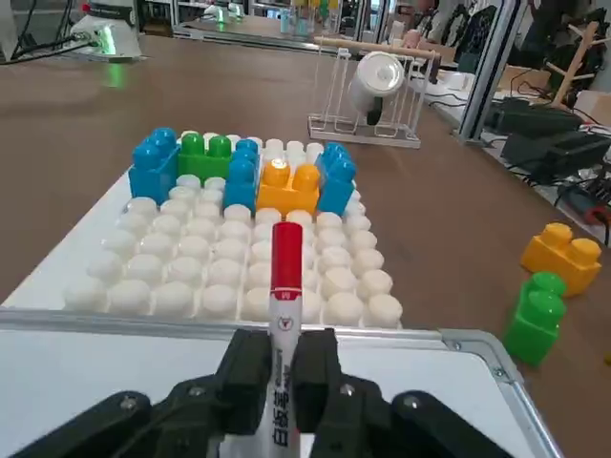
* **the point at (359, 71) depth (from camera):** 658 mm
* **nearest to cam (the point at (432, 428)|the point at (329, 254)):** the point at (432, 428)
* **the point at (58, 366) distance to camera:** 218 mm
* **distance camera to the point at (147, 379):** 219 mm
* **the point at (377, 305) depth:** 281 mm
